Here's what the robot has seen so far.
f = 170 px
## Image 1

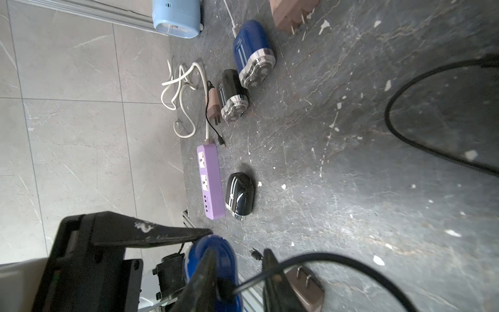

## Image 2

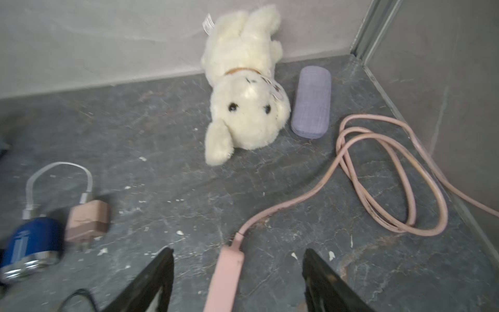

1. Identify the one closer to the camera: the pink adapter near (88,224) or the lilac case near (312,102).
the pink adapter
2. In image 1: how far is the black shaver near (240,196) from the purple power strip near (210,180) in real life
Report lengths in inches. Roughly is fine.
5 inches
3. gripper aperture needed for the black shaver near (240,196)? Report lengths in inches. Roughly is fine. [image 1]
2 inches
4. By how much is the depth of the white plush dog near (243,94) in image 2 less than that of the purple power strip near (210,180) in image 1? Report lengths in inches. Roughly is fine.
5 inches
